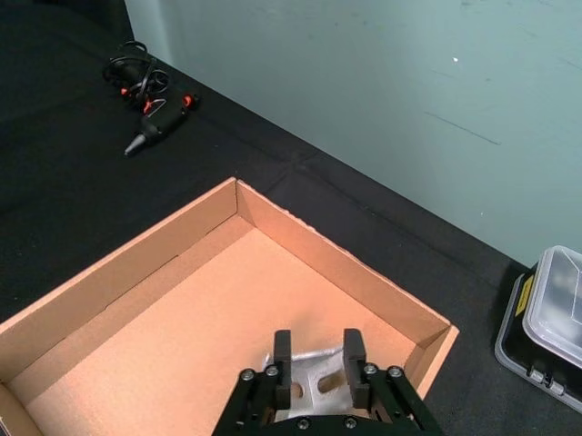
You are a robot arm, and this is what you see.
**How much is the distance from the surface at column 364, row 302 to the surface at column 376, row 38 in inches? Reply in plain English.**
About 18.6 inches.

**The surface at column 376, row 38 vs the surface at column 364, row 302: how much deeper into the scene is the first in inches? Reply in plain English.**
Around 11.9 inches, I think.

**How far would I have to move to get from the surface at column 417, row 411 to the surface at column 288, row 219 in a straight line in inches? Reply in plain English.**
Straight line: 7.0 inches.

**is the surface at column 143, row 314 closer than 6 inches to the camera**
nope

